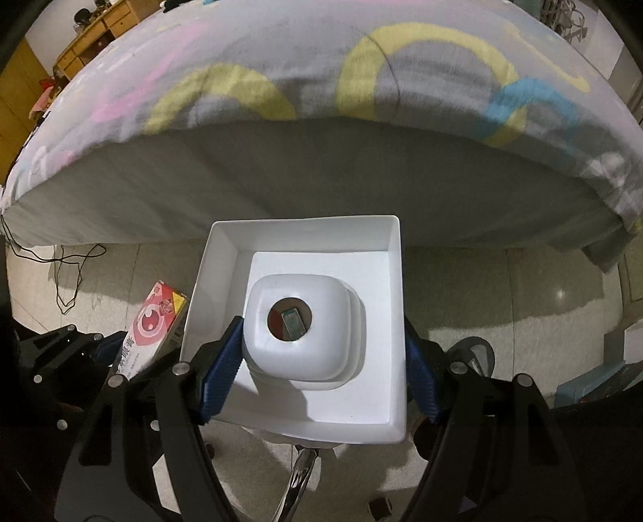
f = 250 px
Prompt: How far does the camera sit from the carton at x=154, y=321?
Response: 13.3 cm

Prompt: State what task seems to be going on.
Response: The gripper seems to be picking up or moving a white tray beside the bed.

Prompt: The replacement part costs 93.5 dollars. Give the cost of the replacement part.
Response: 93.5 dollars

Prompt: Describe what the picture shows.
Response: A gripper with blue pads is around a white square tray holding a rounded white object with a hole in it, above a tiled floor beside a bed with a patterned grey cover.

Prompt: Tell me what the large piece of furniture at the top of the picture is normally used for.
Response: It is a bed, which is used for sleeping or resting.

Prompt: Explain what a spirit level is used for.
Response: It is used to check whether a surface is perfectly horizontal or vertical.

